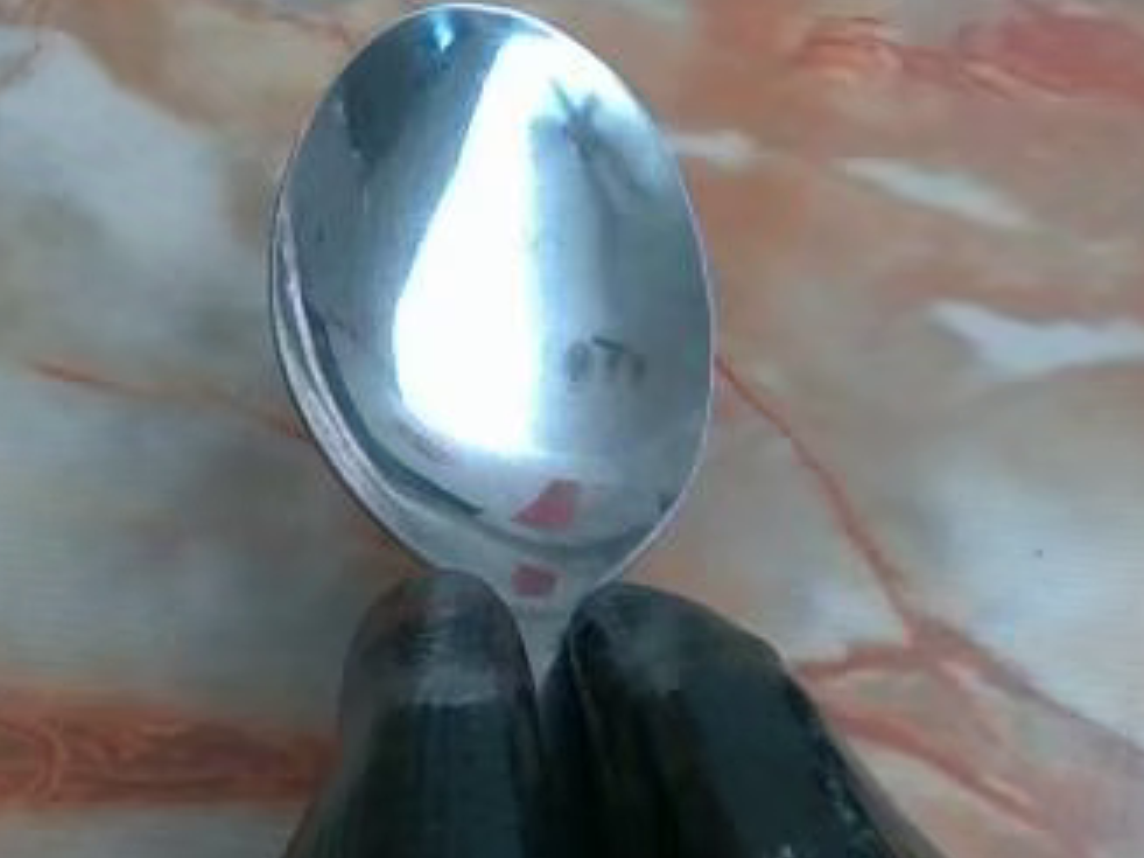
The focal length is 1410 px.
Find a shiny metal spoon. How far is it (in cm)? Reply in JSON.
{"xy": [495, 292], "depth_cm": 13.0}
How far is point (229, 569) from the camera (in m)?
0.122
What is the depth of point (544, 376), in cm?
13.0
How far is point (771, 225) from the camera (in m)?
0.151
